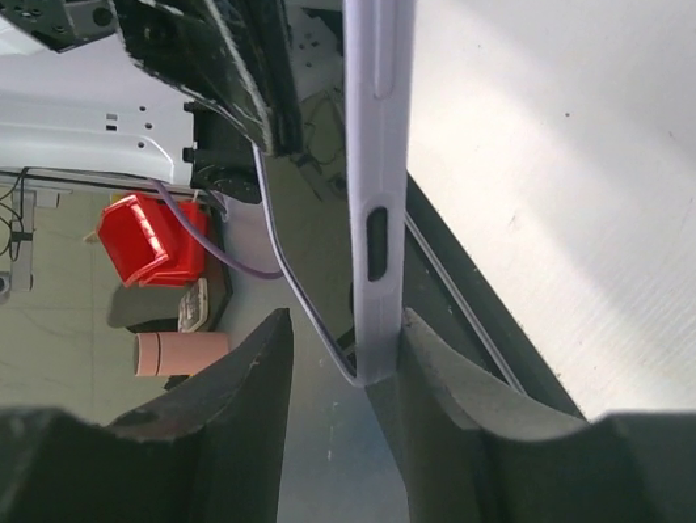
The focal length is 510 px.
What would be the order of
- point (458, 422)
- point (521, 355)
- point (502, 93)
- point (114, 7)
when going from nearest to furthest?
point (458, 422), point (114, 7), point (521, 355), point (502, 93)

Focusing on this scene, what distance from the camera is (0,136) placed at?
38.8 centimetres

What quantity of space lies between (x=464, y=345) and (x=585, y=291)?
0.321 feet

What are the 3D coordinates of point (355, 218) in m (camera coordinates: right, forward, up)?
(0.002, 0.098, 0.008)

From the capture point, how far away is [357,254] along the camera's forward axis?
0.104 m

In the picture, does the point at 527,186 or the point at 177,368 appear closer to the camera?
the point at 527,186

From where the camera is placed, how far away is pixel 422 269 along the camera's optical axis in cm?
39.6

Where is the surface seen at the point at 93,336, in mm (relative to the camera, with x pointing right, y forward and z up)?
(-1352, 2705, -397)

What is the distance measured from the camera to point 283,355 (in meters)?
0.130

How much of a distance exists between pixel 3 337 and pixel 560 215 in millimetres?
2846

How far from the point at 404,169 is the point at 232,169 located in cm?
38.6

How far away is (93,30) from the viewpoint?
0.550 ft

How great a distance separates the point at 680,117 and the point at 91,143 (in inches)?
16.04

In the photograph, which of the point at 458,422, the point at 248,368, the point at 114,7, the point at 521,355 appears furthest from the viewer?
the point at 521,355

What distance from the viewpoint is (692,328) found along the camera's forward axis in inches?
9.01

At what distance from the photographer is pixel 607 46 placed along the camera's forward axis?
10.74 inches

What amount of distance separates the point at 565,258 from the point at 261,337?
22.2 centimetres

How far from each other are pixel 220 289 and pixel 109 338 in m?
2.271

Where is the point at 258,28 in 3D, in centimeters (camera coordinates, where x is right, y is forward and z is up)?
(-2.1, 12.1, 5.6)

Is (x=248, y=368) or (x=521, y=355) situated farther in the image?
(x=521, y=355)

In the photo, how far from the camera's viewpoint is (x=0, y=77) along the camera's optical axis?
1.253 feet

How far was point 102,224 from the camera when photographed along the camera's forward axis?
0.848 meters
